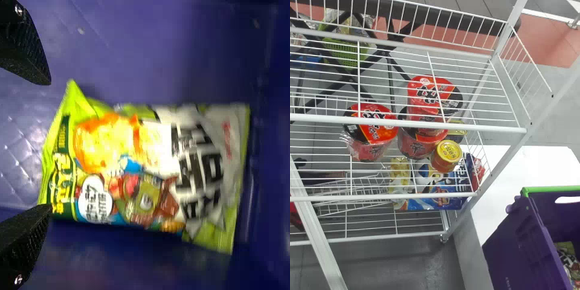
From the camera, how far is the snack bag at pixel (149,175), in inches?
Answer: 10.0 inches.
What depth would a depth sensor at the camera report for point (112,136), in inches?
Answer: 9.8 inches.
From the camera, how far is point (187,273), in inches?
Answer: 8.6 inches.
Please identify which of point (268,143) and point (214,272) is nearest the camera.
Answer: Point (214,272).
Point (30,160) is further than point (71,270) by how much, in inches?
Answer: 4.3 inches.
